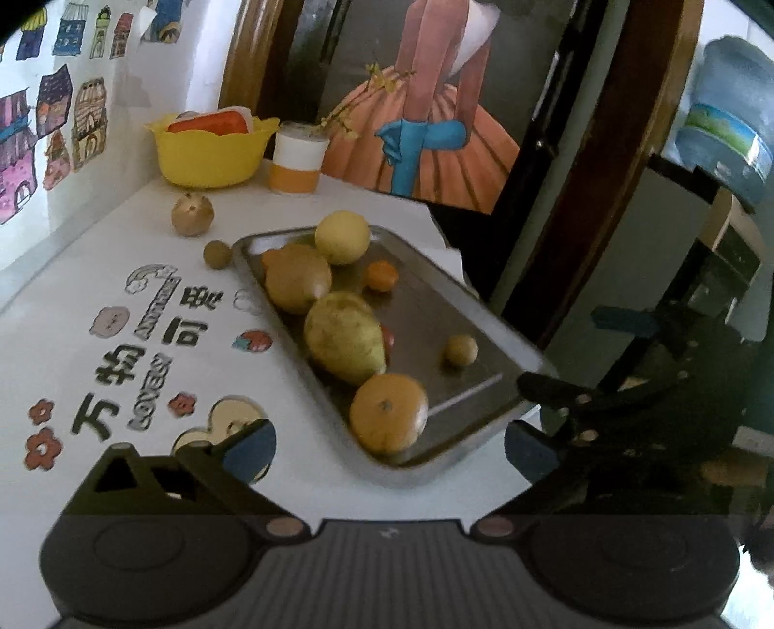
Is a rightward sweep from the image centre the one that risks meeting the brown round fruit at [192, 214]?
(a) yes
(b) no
(b) no
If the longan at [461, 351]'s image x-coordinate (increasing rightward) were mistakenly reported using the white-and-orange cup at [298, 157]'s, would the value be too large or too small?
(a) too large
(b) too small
(b) too small
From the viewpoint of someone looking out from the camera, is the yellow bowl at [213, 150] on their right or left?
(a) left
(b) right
(a) left
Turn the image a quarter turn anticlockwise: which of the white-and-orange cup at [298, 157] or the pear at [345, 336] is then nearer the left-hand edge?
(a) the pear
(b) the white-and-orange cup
(b) the white-and-orange cup
